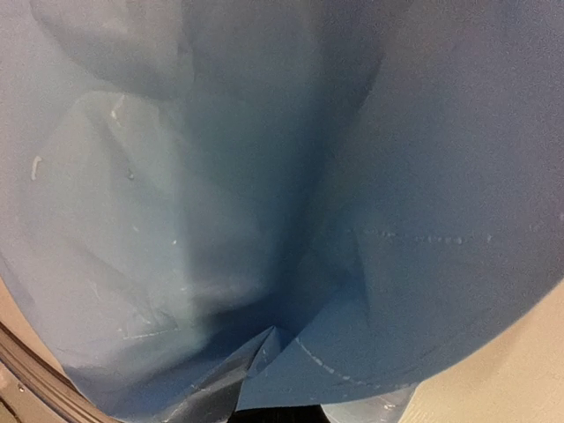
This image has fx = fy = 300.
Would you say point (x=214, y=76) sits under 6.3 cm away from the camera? No
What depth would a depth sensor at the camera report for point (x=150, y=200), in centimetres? 9.5 cm
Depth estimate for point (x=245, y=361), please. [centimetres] 8.0 cm
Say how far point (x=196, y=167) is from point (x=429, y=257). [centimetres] 7.2 cm
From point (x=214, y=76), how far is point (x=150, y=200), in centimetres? 4.5 cm
